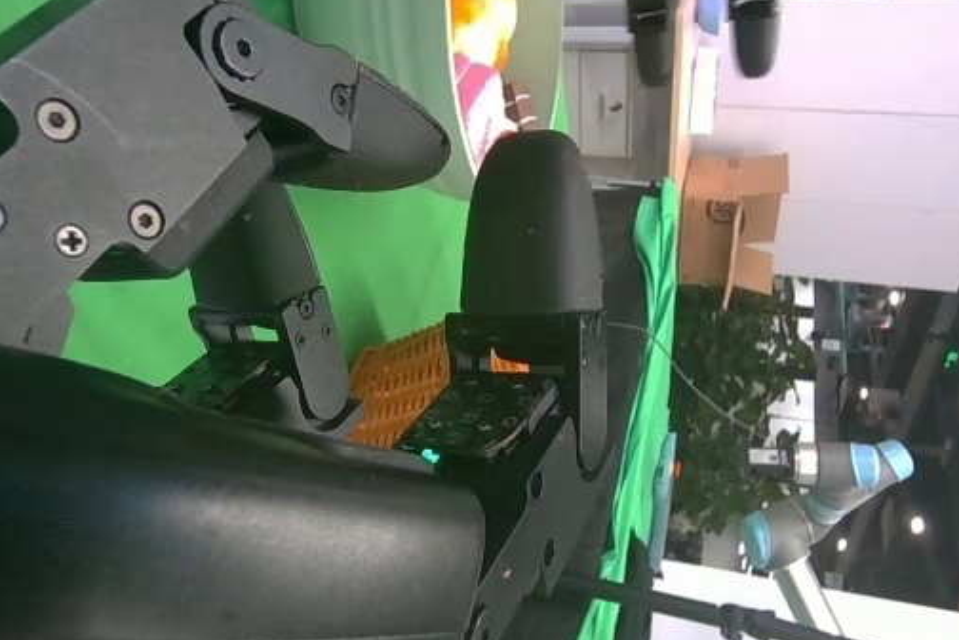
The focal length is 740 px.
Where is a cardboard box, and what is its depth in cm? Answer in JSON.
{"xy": [727, 195], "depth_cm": 255.7}
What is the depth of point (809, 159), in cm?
270.0
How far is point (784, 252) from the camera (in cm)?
302.3
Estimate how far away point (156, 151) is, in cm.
9.9
